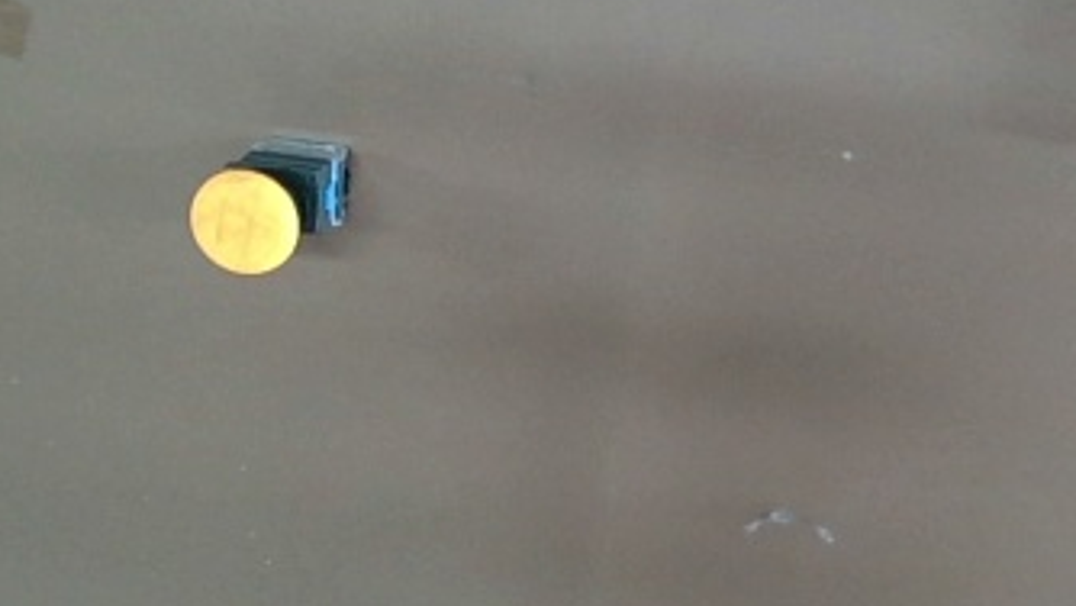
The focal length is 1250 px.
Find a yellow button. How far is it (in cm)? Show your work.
Position in the image: (246, 217)
Endpoints: (191, 220), (297, 220)
Size in pixels = 297 - 191 = 106 px
Actual size ≈ 3.9 cm
Distance = focal length · actual size / size in pixels = 1250 · 3.9 / 106 = 46.0 cm
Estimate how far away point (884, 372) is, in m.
0.545
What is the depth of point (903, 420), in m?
0.552
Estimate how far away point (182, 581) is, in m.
0.586
